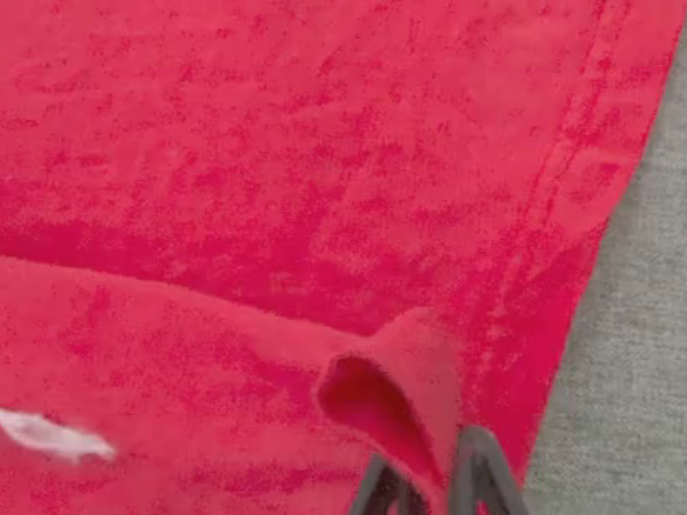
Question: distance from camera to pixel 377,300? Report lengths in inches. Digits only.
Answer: 6.4

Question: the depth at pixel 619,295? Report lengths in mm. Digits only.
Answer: 160

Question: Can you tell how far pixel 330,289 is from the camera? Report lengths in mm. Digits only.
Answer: 165

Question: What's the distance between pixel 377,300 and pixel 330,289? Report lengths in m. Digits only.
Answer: 0.010

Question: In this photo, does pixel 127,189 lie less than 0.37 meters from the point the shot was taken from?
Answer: Yes

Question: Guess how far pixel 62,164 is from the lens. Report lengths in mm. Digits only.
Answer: 185

